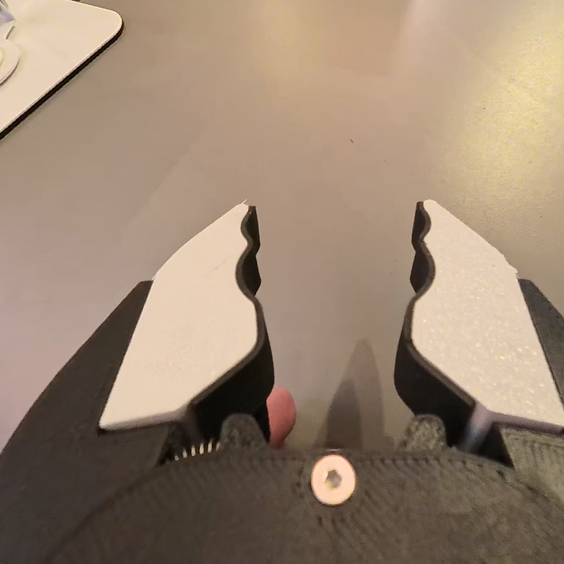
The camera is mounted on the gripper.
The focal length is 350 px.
**Taking depth into account, what's the distance between the spot at pixel <154, 220> and the spot at pixel <455, 89>?
[1] 22cm
[2] 32cm**
1

**What is the depth value of the spot at pixel <154, 220>?
[1] 16cm
[2] 34cm
[3] 23cm**
3

**Check if the spot at pixel <158, 125> is closer to camera than the spot at pixel <84, 384>.
[1] No
[2] Yes**
1

**camera to the spot at pixel <267, 45> distance pls
[1] 102cm
[2] 197cm
[3] 53cm
[4] 28cm**
4

